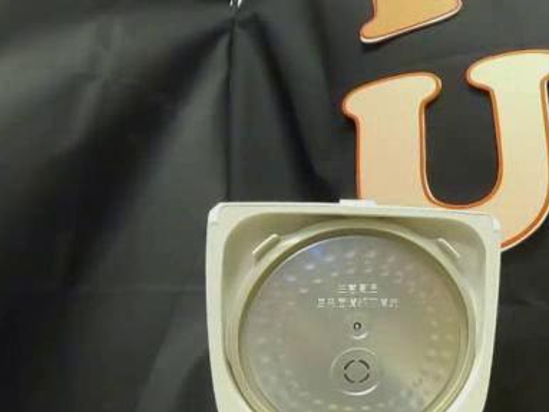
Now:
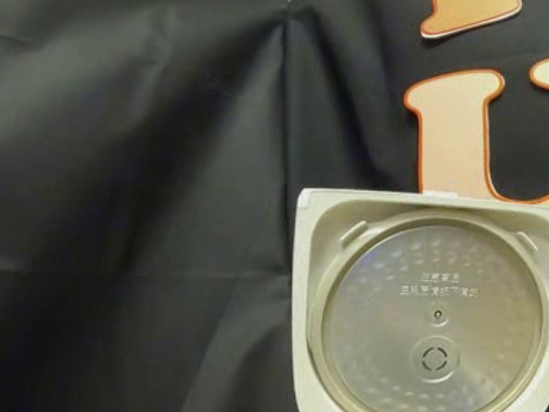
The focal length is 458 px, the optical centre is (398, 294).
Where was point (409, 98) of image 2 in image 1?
[347, 104]
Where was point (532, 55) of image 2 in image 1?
[470, 55]
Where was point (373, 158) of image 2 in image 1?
[314, 167]
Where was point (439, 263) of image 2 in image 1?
[355, 274]
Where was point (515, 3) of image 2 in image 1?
[454, 3]
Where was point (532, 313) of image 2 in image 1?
[457, 322]
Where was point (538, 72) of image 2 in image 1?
[474, 73]
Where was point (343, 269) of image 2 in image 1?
[257, 282]
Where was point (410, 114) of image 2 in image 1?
[348, 120]
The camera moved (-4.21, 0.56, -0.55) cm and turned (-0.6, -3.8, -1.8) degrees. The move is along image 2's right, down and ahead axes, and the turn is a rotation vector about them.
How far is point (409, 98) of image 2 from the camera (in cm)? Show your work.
In image 1: (347, 104)
Lens distortion: too large to triangulate
Depth ~ 66.2 cm
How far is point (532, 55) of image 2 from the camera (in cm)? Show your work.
In image 1: (470, 55)
Lens distortion: too large to triangulate
Depth ~ 55.5 cm
